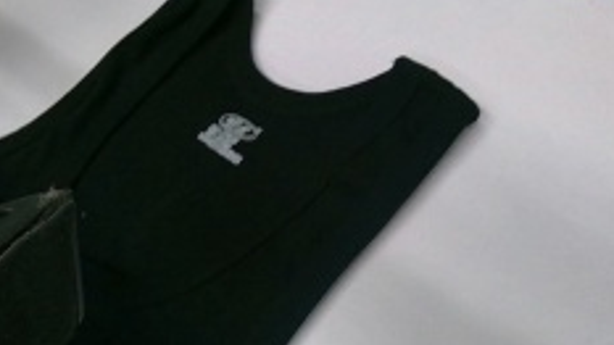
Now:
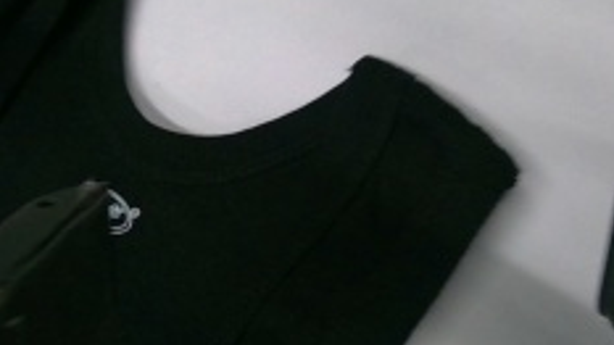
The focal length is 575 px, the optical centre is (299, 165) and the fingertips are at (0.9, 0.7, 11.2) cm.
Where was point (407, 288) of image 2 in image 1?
[415, 165]
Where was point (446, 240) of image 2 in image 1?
[435, 147]
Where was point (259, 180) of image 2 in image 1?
[336, 114]
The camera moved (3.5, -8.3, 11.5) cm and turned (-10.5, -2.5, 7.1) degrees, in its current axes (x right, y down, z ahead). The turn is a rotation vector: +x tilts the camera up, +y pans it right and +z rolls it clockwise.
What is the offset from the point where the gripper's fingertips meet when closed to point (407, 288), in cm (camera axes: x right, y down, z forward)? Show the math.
In image 1: (415, 165)
Lens distortion: small
Corrected for the turn = (415, 165) rotated by (10.5, 2.5, -7.1) degrees = (436, 42)
Disparity in y = 42 - 288 = -246 px
Pixels from centre = 42 - 165 = -123 px
Depth = (focal length * move down - pixels from centre * move ahead) / disparity = (575 * (-8.3) - (-123) * 11.5) / (-246) = (-4772.5 - (-1414.5)) / (-246) = -3358 / (-246) = 13.7 cm
Right of the camera = (x - centre x) * depth / focal length = (407 - 299) * 13.7 / 575 = 2.6 cm
Down from the camera = (y - centre y) * depth / focal length = (288 - 165) * 13.7 / 575 = 2.9 cm
Offset = (right, down, depth) - fingertips = (2.6, 2.9, 13.7) - (0.9, 0.7, 11.2) = (1.7, 2.2, 2.5) cm
Would the fingertips close on that exact spot? no
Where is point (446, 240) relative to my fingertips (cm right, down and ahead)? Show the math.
In image 1: (435, 147)
Lens distortion: small
Corrected for the turn = (435, 147) rotated by (10.5, 2.5, -7.1) degrees = (456, 20)
Disparity in y = 20 - 240 = -220 px
Pixels from centre = 20 - 165 = -145 px
Depth = (focal length * move down - pixels from centre * move ahead) / disparity = (575 * (-8.3) - (-145) * 11.5) / (-220) = (-4772.5 - (-1667.5)) / (-220) = -3105 / (-220) = 14.1 cm
Right of the camera = (x - centre x) * depth / focal length = (446 - 299) * 14.1 / 575 = 3.6 cm
Down from the camera = (y - centre y) * depth / focal length = (240 - 165) * 14.1 / 575 = 1.8 cm
Offset = (right, down, depth) - fingertips = (3.6, 1.8, 14.1) - (0.9, 0.7, 11.2) = (2.7, 1.1, 2.9) cm
Would the fingertips close on that exact spot? no
